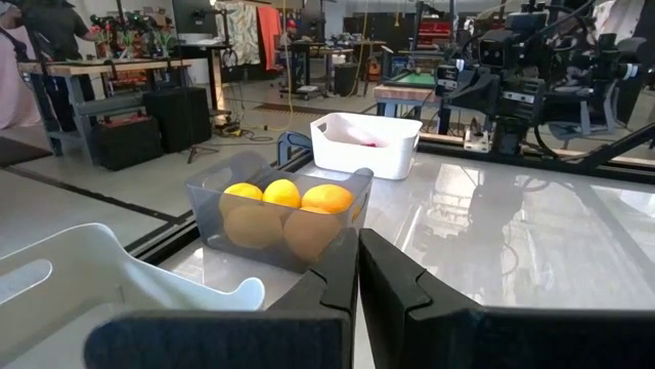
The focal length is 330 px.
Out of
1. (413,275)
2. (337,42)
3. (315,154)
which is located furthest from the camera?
(337,42)

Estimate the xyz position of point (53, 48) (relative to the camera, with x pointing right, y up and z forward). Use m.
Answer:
(-2.409, 1.210, 2.863)

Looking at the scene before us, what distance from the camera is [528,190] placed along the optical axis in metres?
0.56

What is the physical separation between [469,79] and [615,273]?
328 millimetres

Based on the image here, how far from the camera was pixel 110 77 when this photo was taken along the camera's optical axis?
321.3cm

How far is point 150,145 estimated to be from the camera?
3.10 metres

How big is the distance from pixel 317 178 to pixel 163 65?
3521 mm

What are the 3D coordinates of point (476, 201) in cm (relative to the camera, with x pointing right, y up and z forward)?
(23.0, -2.2, 52.0)

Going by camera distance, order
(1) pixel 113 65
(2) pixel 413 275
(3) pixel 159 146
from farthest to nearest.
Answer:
(3) pixel 159 146 → (1) pixel 113 65 → (2) pixel 413 275

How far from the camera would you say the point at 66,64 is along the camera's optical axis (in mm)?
2739

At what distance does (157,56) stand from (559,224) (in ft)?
12.91

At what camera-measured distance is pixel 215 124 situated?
12.667 ft

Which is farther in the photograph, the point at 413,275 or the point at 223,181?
the point at 223,181

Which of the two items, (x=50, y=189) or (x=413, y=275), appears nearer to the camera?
(x=413, y=275)

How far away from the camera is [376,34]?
4.86 metres

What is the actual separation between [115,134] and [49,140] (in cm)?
94.7

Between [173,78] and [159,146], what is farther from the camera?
[173,78]

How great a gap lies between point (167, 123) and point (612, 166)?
335.8cm

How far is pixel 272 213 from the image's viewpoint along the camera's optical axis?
33.2 centimetres

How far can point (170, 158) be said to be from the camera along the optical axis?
317.8 centimetres

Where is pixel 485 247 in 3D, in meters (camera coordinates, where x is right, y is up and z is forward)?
(0.191, -0.073, 0.405)

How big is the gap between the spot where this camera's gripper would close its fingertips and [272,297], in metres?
0.24

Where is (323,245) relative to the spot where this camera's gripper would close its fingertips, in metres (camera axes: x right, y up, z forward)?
(-0.016, -0.038, 0.218)

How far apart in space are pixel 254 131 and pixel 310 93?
1.83 metres

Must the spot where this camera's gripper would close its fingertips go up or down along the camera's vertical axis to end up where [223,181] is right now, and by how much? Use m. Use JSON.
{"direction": "up", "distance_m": 0.026}

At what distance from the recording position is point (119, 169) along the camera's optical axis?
2900 millimetres

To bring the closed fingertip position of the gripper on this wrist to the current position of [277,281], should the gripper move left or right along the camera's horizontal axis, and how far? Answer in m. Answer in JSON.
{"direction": "left", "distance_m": 0.064}
